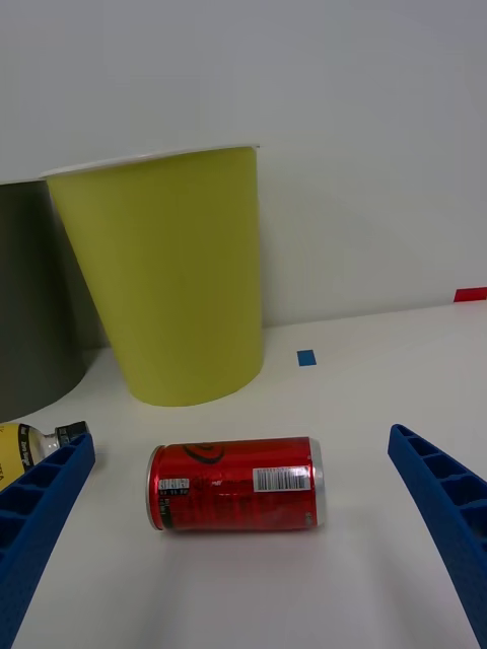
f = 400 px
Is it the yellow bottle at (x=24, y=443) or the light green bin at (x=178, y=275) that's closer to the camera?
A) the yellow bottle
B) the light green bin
A)
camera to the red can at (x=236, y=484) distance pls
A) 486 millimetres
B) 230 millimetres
B)
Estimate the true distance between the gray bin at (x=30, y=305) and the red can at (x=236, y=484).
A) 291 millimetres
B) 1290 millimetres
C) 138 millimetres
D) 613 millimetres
A)
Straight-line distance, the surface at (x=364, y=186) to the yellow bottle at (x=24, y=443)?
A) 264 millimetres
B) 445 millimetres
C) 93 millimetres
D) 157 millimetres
B)
